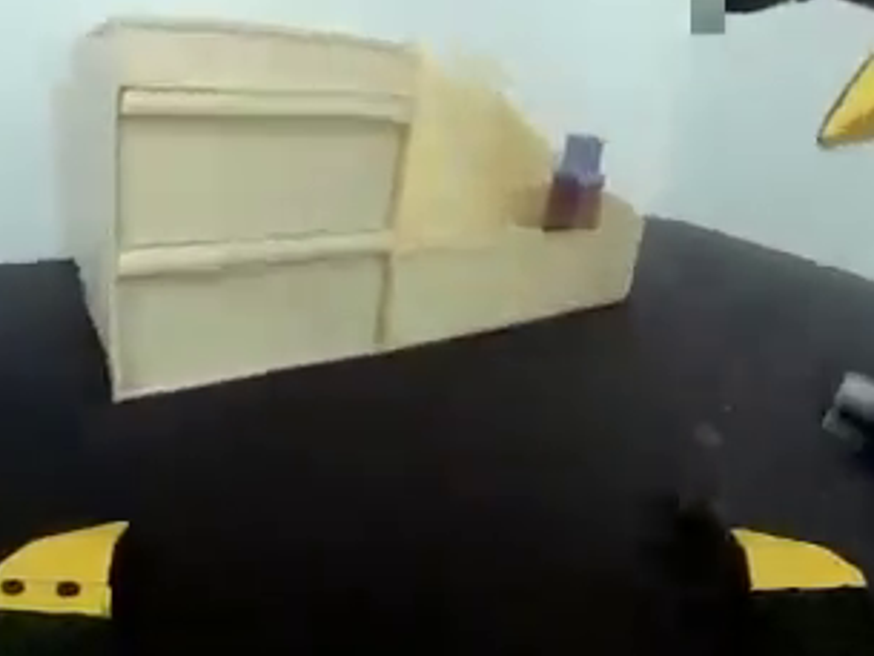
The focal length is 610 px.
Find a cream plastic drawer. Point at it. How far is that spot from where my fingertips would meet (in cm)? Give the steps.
Where the fingertips would meet: at (406, 500), depth ≈ 12.4 cm
Cream plastic drawer: at (216, 167), depth ≈ 22.2 cm
Forward = object depth − fingertip depth = 22.2 − 12.4 = 9.8 cm
Right of the fingertips ≈ -7.5 cm
Down from the fingertips ≈ -8.8 cm
Total distance = √(forward² + right² + down²) = √(9.8² + (-7.5)² + (-8.8)²) = 15.2 cm
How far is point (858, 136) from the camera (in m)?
0.17
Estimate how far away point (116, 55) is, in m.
0.18
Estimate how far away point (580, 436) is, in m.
0.24
